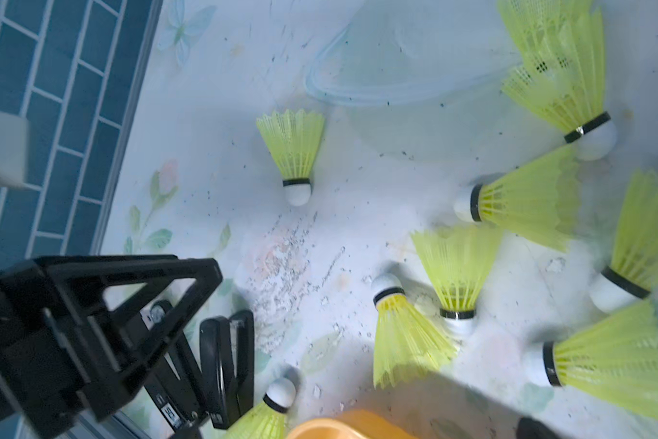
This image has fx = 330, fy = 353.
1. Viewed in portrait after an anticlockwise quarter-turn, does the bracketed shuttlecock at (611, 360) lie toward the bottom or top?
top
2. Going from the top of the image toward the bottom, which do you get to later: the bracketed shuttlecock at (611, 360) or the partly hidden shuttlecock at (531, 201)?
the bracketed shuttlecock
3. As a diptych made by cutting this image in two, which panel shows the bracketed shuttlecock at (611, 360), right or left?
right
